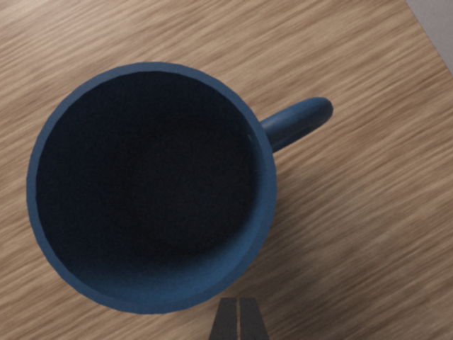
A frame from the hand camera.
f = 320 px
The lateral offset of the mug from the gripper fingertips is five centimetres left.
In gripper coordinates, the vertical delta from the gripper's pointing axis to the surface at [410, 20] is eight centimetres up.
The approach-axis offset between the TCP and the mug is ten centimetres.
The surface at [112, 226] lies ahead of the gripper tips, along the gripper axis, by six centimetres.
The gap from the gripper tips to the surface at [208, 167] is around eleven centimetres.
